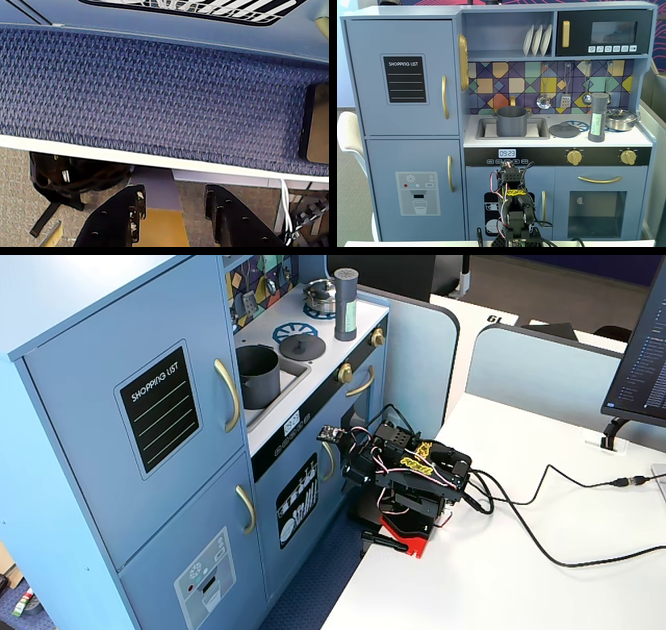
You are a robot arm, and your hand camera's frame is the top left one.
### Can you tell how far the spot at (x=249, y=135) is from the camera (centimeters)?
About 24.1cm.

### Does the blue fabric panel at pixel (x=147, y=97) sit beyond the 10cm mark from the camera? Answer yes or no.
Yes.

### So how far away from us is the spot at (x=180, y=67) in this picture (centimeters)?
About 23.3cm.

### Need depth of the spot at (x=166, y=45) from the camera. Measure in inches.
About 9.1in.

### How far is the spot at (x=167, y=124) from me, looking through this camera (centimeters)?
About 23.9cm.

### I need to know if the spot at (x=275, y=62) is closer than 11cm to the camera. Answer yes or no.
No.

